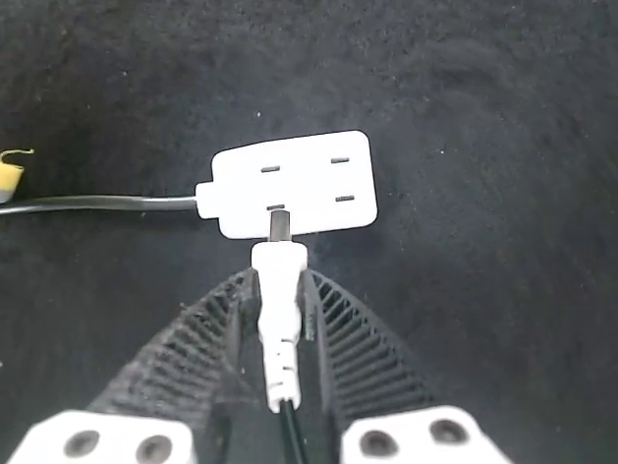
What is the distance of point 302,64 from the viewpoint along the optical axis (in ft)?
0.50

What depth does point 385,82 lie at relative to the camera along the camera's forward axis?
15.3 centimetres

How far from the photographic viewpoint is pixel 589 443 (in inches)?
6.24

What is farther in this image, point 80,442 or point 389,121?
point 389,121

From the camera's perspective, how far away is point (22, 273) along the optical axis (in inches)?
6.25

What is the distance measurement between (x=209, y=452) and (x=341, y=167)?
0.279 feet

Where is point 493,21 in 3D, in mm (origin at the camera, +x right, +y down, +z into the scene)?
(63, -72, 152)

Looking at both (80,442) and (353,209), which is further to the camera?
(353,209)

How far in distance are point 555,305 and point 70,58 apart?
18.9cm

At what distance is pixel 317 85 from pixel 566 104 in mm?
85

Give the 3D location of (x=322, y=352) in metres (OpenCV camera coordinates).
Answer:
(0.003, 0.026, 0.097)

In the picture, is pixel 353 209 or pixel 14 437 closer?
pixel 353 209

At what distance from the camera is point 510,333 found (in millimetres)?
157

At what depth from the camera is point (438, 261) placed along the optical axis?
156 mm

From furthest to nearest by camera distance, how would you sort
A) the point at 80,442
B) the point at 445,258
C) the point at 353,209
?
the point at 445,258 > the point at 353,209 > the point at 80,442

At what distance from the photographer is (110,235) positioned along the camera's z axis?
15.7 centimetres

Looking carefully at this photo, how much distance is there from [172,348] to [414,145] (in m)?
0.10

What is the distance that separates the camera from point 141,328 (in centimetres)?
15.9

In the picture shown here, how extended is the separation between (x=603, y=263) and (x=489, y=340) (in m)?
0.05

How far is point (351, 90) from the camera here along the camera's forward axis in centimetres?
15.4

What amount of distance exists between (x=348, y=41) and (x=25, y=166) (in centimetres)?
12.1

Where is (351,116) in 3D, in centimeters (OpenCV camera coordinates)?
(1.5, -4.0, 15.4)

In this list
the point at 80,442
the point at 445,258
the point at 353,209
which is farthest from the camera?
the point at 445,258
